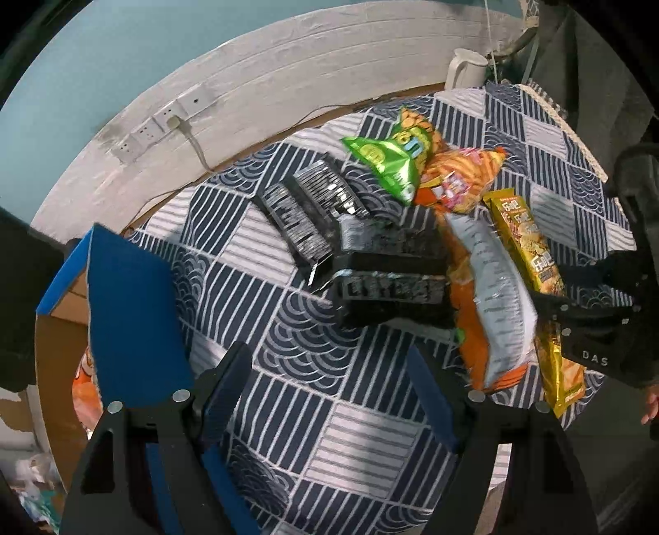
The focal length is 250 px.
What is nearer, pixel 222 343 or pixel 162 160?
pixel 222 343

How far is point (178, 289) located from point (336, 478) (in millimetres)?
238

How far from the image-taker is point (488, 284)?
0.15m

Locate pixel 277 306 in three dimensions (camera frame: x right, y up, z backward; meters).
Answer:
(-0.043, -0.024, -0.211)

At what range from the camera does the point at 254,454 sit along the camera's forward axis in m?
0.17

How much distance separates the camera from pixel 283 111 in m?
0.67

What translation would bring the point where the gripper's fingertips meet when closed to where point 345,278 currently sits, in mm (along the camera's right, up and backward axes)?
(12, 34, -29)

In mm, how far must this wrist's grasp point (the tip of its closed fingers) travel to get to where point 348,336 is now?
75

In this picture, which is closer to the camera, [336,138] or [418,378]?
[418,378]

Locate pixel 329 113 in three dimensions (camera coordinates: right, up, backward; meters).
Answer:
(0.006, 0.562, -0.737)

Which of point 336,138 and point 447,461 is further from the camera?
point 336,138

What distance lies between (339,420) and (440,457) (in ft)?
0.30

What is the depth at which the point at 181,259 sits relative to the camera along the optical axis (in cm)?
24.1

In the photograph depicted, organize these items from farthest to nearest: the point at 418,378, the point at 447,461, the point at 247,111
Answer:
1. the point at 247,111
2. the point at 447,461
3. the point at 418,378

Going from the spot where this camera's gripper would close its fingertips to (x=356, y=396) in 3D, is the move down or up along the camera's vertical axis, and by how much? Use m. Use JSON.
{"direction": "down", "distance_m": 0.059}

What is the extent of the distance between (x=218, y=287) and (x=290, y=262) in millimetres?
70

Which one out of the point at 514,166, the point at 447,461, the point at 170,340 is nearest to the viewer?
the point at 447,461

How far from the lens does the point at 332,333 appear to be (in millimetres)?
203

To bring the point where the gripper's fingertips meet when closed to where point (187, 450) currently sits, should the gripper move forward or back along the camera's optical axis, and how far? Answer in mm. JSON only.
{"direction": "back", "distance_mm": 83}

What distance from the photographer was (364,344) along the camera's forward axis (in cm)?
20.0

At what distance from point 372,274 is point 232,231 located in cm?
15.0

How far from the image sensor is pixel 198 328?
0.21m

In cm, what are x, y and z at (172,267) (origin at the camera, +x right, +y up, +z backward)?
(-17.5, 1.1, -24.7)

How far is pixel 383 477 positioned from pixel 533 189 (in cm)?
34.7

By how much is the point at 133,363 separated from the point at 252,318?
4.29 inches

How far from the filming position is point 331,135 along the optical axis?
0.25 meters

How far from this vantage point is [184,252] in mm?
241
